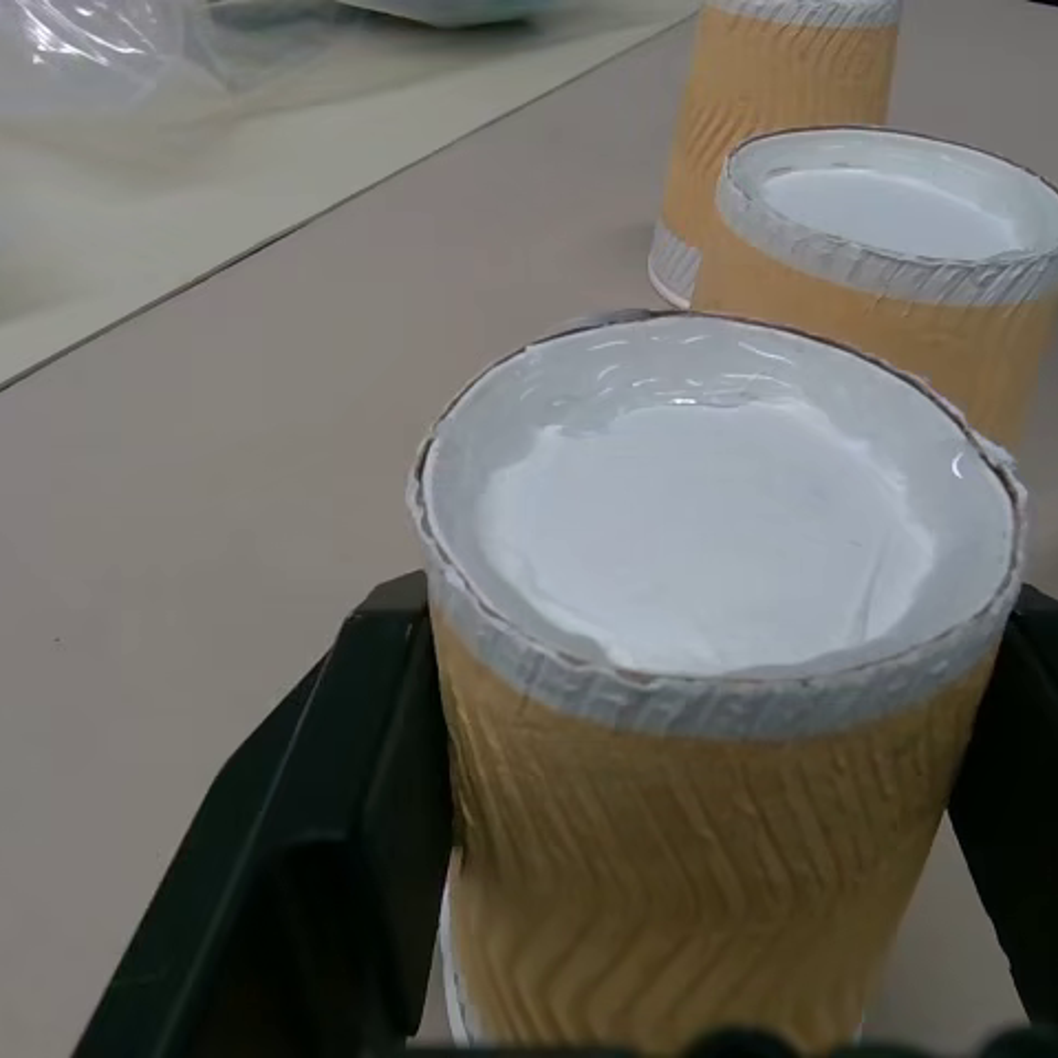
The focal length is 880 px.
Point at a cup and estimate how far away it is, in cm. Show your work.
Position in the image: (726, 549)
Edges: (441, 683), (984, 683)
Apparent span = 984 − 441 = 543 px
Actual span ≈ 4.4 cm
Distance = focal length × actual span ÷ apparent span = 880 × 4.4 ÷ 543 = 7.1 cm
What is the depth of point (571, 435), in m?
0.085
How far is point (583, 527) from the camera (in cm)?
7.5
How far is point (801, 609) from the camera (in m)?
0.067
